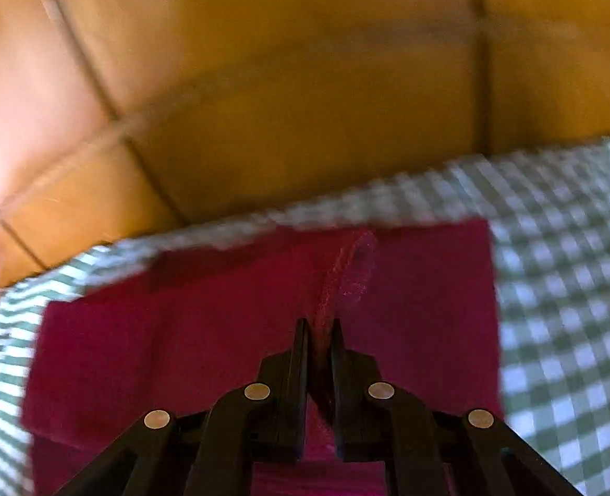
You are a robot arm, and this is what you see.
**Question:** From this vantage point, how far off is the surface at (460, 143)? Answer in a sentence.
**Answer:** The distance between the lens and the surface at (460, 143) is 32.2 cm.

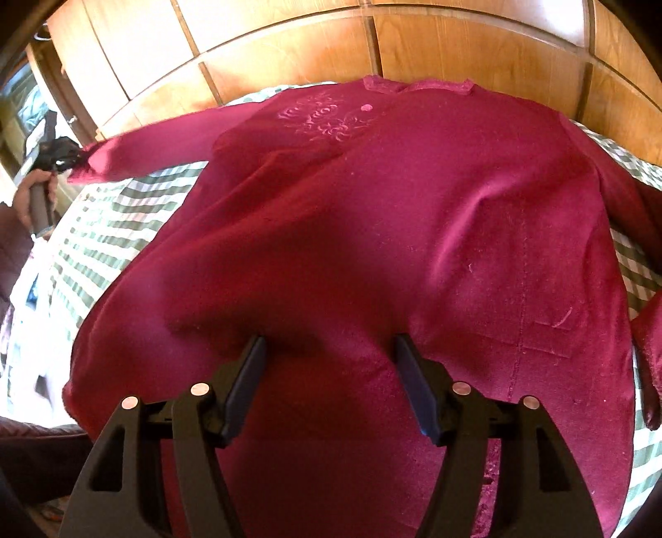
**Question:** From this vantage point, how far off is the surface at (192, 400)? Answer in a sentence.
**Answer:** The distance between the lens and the surface at (192, 400) is 6.5 cm.

